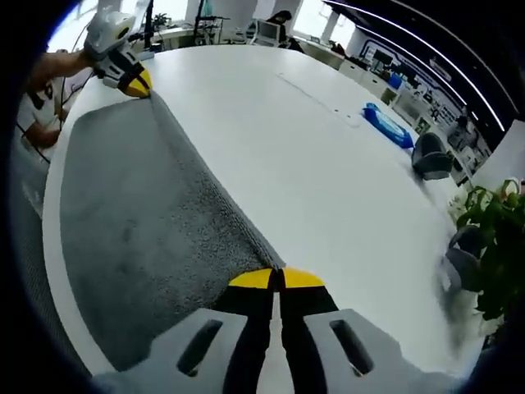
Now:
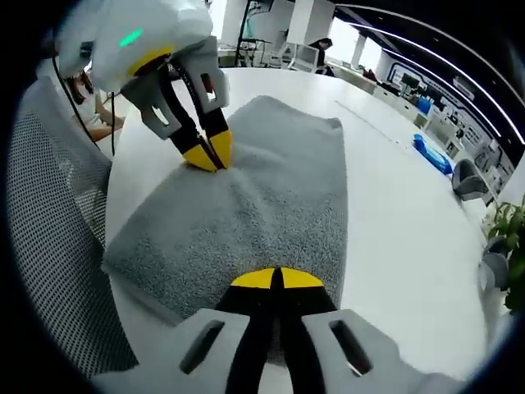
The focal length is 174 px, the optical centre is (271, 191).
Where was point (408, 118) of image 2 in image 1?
[374, 92]
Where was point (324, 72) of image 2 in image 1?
[287, 46]
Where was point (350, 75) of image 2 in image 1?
[317, 49]
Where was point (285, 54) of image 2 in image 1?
[249, 30]
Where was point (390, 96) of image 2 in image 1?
[358, 70]
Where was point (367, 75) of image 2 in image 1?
[336, 50]
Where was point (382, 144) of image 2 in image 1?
[308, 113]
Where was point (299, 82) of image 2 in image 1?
[236, 56]
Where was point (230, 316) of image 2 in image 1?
on the gripper
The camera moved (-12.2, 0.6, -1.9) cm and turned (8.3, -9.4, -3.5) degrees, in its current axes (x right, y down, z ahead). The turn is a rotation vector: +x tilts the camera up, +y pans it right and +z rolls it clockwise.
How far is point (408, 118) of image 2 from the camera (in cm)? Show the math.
Match in image 1: (374, 92)
Lens distortion: too large to triangulate
Depth ~ 174.2 cm
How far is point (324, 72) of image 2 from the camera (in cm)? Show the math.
Match in image 1: (287, 46)
Lens distortion: too large to triangulate
Depth ~ 231.3 cm
